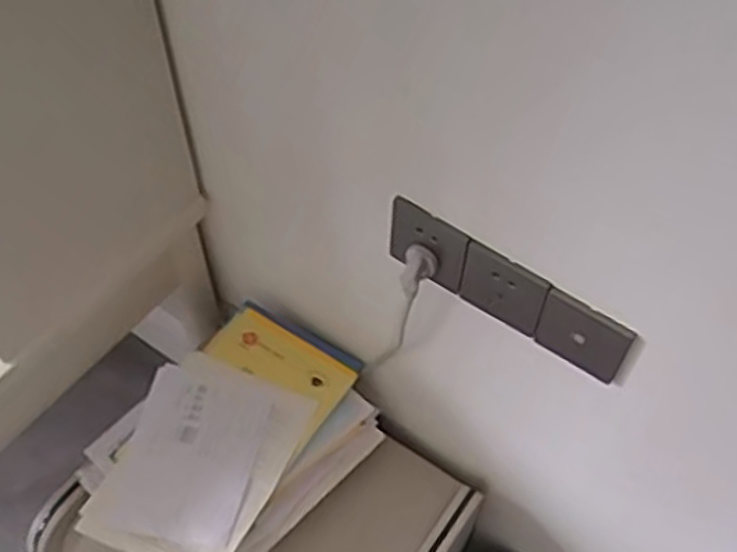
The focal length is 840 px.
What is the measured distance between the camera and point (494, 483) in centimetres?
108.0

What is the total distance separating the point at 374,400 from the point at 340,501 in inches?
5.46

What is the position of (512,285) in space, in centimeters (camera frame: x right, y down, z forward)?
(13.3, 0.8, 76.4)

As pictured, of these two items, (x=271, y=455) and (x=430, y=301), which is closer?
(x=430, y=301)

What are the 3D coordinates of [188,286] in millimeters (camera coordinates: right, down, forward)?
(-240, 15, 1135)

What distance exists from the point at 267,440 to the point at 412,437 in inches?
8.80

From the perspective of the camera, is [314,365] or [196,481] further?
[314,365]

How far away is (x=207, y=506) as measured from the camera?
94.1cm

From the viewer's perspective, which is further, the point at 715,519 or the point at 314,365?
the point at 314,365

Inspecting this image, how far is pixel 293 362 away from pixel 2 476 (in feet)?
2.34

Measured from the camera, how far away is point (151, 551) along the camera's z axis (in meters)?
0.91

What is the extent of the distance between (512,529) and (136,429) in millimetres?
523

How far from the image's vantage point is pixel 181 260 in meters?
1.11

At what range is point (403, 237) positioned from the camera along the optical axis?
0.82 metres

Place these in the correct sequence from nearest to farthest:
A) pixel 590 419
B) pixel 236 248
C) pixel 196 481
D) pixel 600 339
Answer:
pixel 600 339 < pixel 590 419 < pixel 196 481 < pixel 236 248

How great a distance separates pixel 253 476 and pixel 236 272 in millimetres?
268

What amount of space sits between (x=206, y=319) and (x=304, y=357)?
196mm

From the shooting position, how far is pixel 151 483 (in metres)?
0.94

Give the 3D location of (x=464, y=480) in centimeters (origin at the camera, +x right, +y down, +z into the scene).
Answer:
(12.9, 27.6, 111.1)

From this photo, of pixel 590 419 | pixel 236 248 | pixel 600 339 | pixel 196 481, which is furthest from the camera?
pixel 236 248

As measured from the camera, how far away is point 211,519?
936 mm

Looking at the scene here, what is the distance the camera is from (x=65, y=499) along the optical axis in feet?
3.48

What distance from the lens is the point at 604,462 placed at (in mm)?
847
